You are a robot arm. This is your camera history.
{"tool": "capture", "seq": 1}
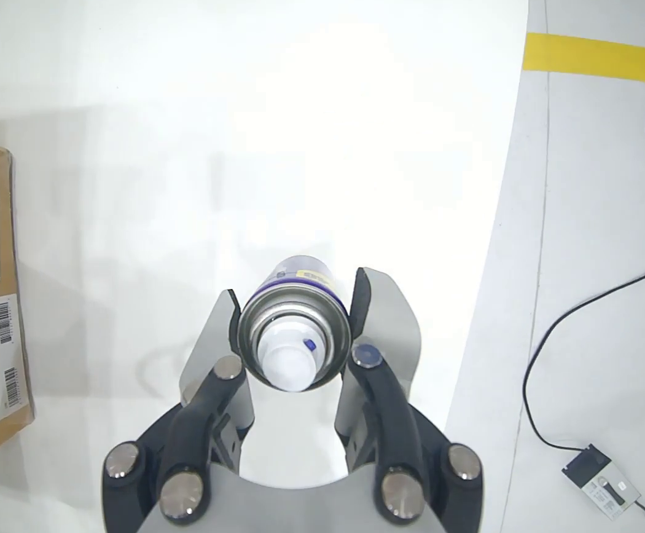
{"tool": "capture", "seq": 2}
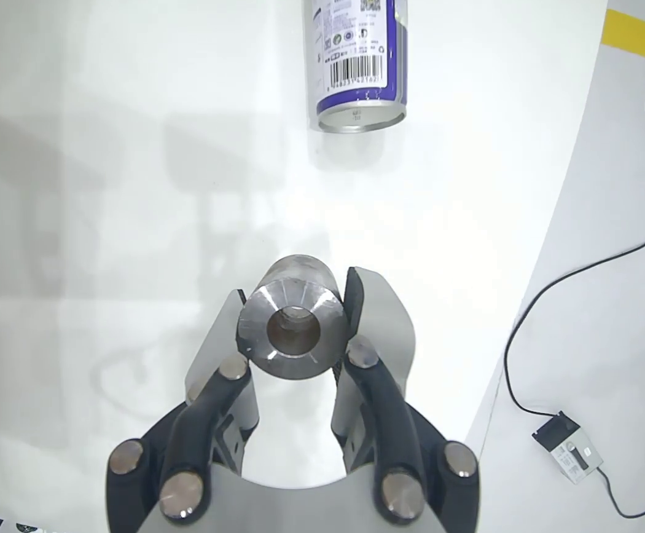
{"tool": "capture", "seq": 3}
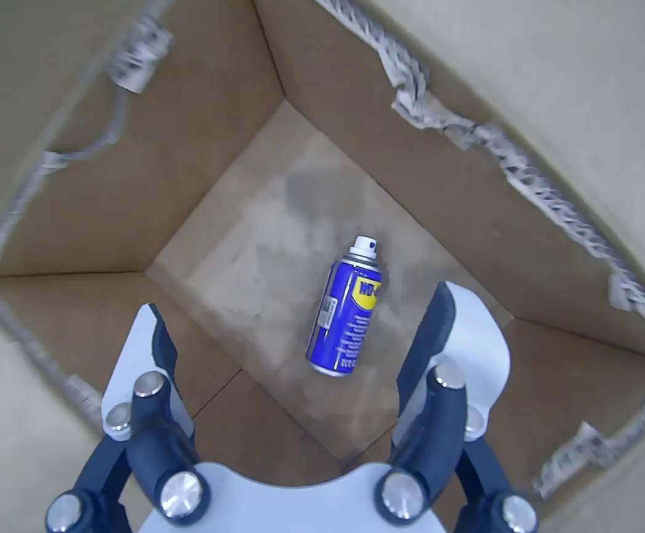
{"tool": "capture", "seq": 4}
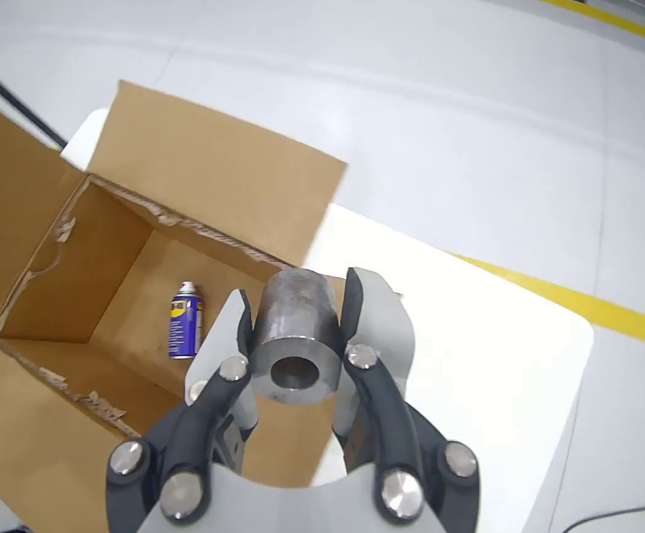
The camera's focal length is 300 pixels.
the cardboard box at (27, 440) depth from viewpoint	260 mm
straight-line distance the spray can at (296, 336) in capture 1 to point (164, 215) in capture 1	172 mm
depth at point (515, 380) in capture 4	421 mm
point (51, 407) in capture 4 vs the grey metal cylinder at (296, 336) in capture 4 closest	the grey metal cylinder at (296, 336) in capture 4
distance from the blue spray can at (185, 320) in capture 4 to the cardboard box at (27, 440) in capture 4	205 mm
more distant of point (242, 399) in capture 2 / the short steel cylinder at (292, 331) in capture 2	the short steel cylinder at (292, 331) in capture 2
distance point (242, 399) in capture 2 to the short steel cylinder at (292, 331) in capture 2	29 mm
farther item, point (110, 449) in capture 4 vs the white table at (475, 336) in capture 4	the white table at (475, 336) in capture 4
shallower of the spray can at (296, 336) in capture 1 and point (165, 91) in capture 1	the spray can at (296, 336) in capture 1
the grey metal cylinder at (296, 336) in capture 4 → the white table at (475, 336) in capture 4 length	424 mm
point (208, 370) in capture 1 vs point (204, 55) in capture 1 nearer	point (208, 370) in capture 1
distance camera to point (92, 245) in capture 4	391 mm
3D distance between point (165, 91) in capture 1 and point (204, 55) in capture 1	37 mm
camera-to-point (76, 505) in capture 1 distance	242 mm
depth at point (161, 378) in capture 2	192 mm
